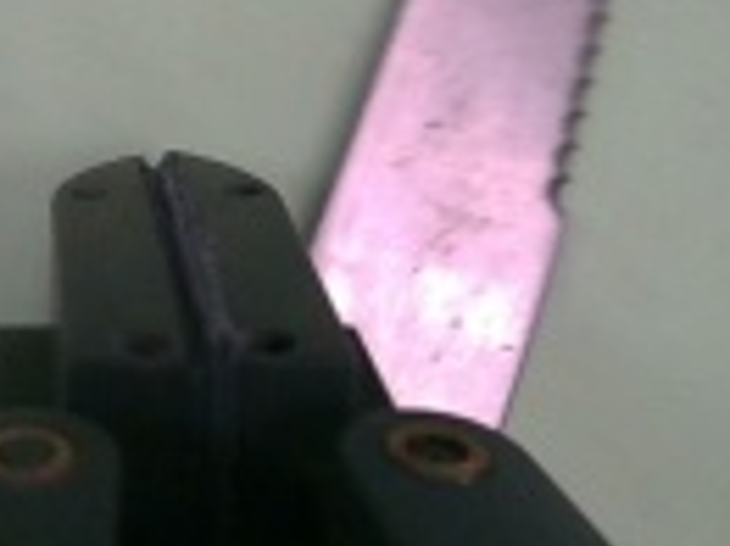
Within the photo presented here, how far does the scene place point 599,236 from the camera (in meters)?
0.113

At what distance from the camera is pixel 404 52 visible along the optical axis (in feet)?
0.312

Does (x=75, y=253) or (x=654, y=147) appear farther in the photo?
(x=654, y=147)

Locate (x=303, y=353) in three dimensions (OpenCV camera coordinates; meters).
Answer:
(-0.004, 0.005, 0.080)

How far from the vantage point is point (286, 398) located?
0.080m

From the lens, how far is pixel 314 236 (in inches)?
3.71

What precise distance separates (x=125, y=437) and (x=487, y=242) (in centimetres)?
3.2

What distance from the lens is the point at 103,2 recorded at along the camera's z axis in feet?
0.358

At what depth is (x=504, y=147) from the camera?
96 mm

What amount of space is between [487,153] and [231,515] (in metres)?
0.034

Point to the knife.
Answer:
(493,80)

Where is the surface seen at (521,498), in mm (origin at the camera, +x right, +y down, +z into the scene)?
(8, 13, 73)

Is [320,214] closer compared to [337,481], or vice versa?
[337,481]

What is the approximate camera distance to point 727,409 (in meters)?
0.116

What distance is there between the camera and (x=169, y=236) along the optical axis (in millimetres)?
88

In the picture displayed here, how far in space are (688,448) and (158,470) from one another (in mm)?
54
